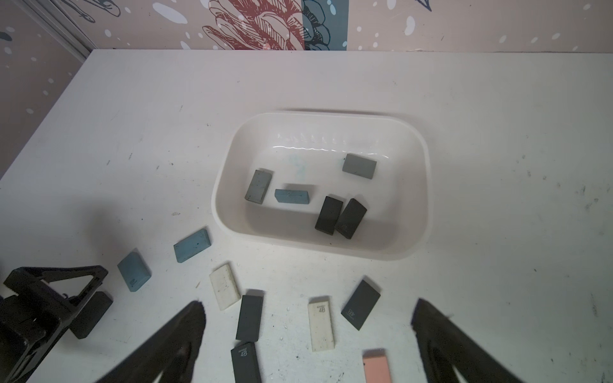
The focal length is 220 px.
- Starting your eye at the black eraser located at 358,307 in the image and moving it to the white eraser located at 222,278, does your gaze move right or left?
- left
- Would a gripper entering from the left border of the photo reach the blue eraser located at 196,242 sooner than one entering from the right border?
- yes
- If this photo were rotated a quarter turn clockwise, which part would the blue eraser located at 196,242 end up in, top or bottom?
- top
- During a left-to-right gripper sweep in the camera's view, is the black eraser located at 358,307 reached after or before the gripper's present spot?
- after
